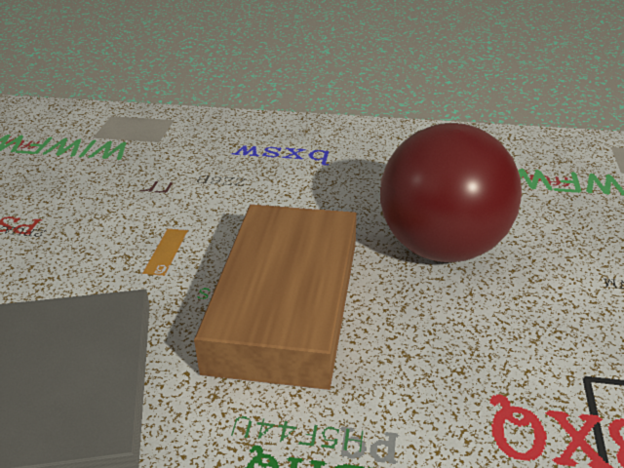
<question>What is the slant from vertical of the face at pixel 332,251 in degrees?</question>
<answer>90 deg</answer>
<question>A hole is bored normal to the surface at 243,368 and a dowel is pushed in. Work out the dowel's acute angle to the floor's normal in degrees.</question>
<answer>90 deg</answer>
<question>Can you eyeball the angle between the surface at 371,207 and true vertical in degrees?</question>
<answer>90 deg</answer>
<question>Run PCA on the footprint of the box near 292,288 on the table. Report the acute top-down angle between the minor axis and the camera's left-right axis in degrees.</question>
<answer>10 deg</answer>
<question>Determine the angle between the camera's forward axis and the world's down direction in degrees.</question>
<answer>54 deg</answer>
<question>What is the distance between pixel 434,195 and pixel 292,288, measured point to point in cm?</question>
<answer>7 centimetres</answer>
